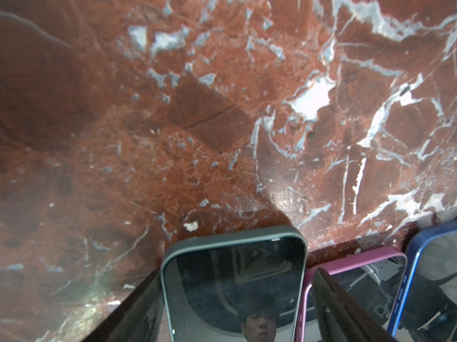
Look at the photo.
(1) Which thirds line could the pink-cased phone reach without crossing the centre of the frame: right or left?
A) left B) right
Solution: B)
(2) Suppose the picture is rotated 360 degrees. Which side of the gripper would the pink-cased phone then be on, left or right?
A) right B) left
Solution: A)
